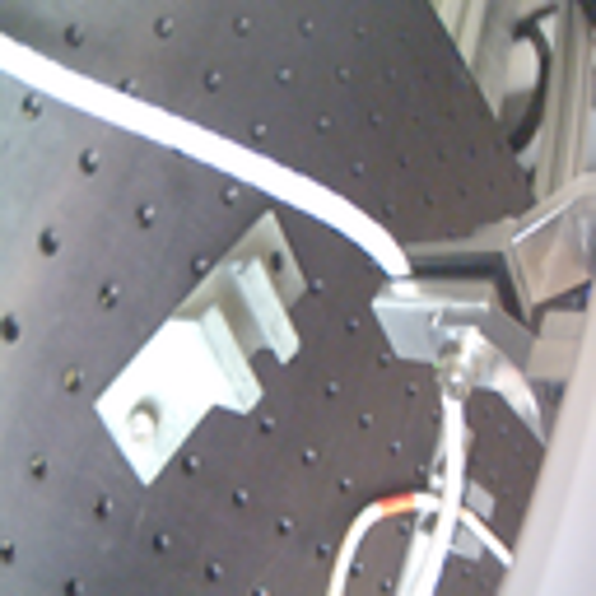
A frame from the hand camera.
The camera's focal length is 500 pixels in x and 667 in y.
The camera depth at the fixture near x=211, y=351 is 6.0 in.
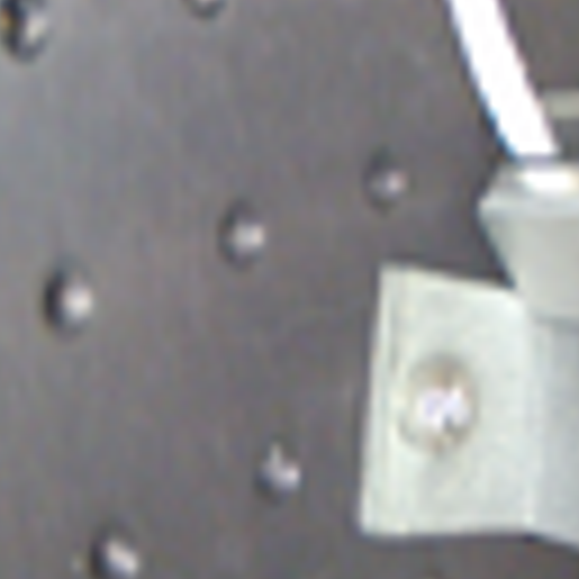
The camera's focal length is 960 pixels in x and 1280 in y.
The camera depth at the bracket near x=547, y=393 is 6.0 in.
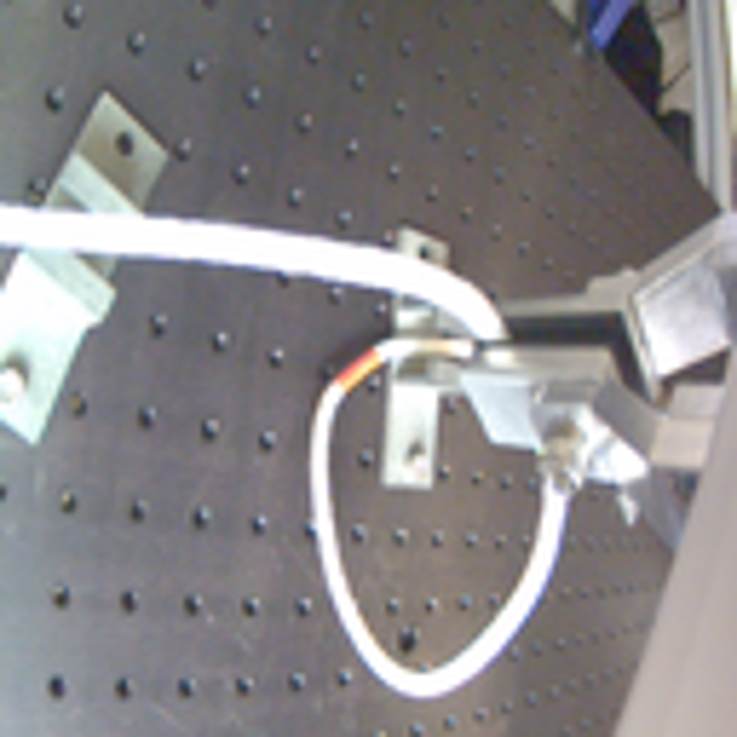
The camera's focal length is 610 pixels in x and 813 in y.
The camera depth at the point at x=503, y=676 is 13.0 in.
